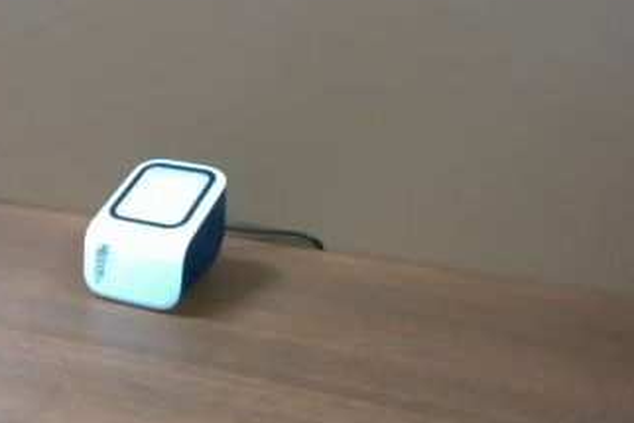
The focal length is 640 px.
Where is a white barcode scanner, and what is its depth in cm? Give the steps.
Pixel: (156, 229)
Endpoints: (93, 220), (220, 245)
Span in pixels = √((220 - 93)² + (245 - 220)²) = 129 px
Actual span ≈ 10.8 cm
Depth = focal length · actual span / span in pixels = 640 · 10.8 / 129 = 53.6 cm
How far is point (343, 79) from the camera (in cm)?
55.8
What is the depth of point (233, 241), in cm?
64.2
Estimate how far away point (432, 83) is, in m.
0.539
